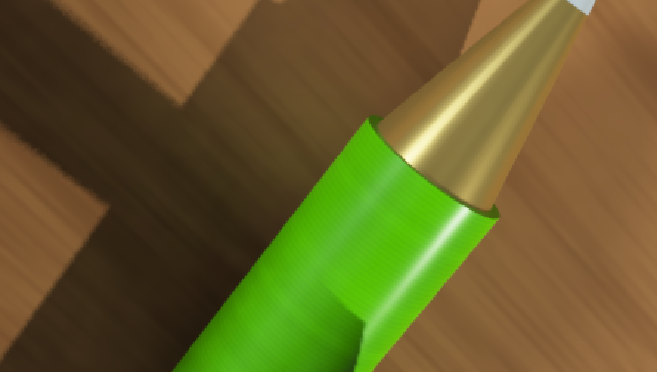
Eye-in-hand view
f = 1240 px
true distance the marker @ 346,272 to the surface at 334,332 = 0.6cm.
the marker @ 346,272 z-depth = 12.1cm.
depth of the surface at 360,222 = 12.1cm.
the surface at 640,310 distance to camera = 14.7cm.
